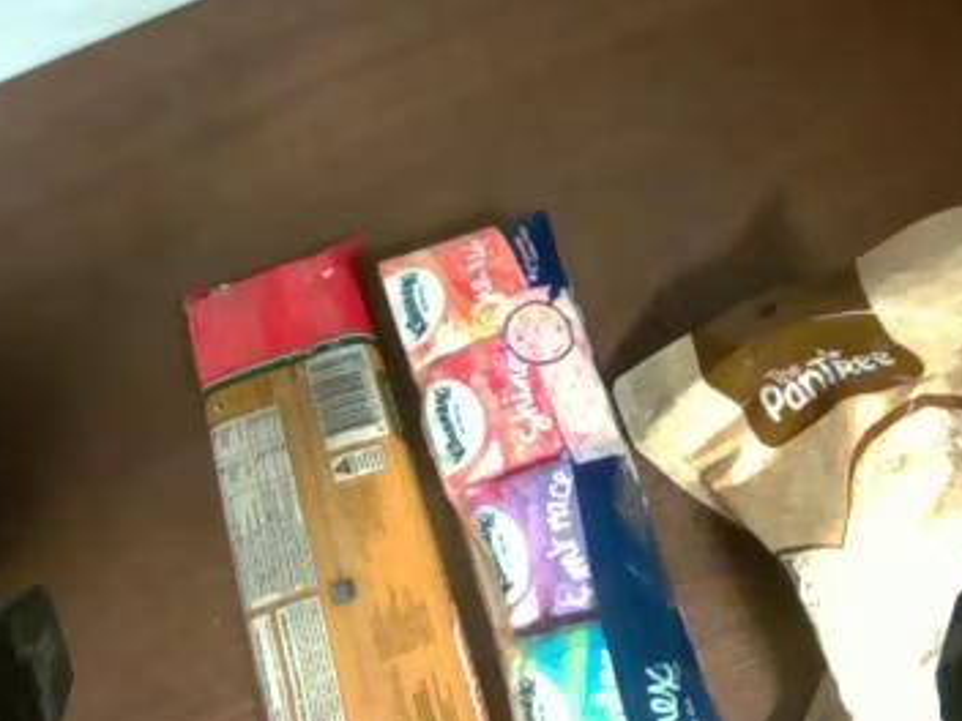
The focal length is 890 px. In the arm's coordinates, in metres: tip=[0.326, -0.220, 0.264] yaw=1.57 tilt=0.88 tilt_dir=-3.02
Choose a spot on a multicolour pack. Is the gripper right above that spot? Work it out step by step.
Multicolour pack: at (613, 708)
Spot straight below the gripper: (606, 693)
Offset right in the image ≈ 0.002 m
Offset up in the image ≈ -0.004 m
Image right, in the arm's axes = (cos(yaw), sin(yaw)) = (cos(1.57), sin(1.57)) = (0.001, 1.000)
Image up, in the arm's axes = (-sin(yaw), cos(yaw)) = (-1.000, 0.001)
Move = offset right · image right + offset up · image up = 0.002 · (0.001, 1.000) + (-0.004) · (-1.000, 0.001) = (0.004, 0.002) m
Goal = tip + move = (0.326, -0.220) + (0.004, 0.002) = (0.330, -0.218) m
Distance to move = √(0.004² + 0.002²) = 0.004 m
Lined up (within 0.02 m)? 0.004 < 0.02, so yes
